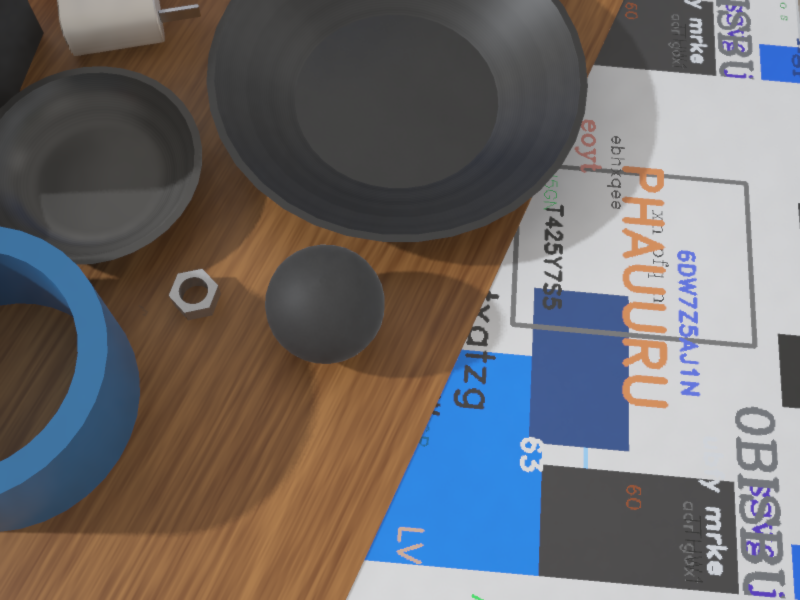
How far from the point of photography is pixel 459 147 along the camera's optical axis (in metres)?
0.395

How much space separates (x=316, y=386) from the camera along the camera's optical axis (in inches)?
14.17

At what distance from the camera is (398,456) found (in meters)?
0.351

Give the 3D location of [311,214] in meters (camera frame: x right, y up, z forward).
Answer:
(-0.033, 0.032, 0.360)

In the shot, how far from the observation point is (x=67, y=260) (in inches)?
12.74

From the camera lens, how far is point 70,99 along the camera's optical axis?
0.390 meters

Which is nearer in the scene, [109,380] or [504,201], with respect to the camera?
[109,380]

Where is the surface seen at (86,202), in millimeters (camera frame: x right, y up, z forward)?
(-123, 38, 380)

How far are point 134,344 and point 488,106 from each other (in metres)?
0.171

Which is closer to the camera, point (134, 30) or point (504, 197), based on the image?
point (504, 197)

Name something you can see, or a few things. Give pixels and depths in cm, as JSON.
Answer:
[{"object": "plate", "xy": [397, 108], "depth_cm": 40.1}, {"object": "nut", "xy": [189, 282], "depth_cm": 36.9}]

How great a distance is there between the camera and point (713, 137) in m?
0.406

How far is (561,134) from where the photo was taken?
0.378 meters

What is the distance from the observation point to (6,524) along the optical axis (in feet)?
1.074

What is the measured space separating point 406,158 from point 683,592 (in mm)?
193

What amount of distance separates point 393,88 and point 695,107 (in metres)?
0.128

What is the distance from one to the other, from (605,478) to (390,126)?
16.3 centimetres
